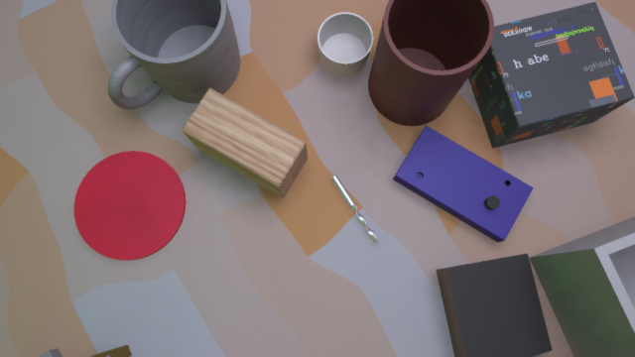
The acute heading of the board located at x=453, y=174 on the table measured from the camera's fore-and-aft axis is 57 degrees.
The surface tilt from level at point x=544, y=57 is 0 degrees.
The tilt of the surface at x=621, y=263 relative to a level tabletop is 0 degrees.
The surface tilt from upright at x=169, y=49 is 90 degrees.
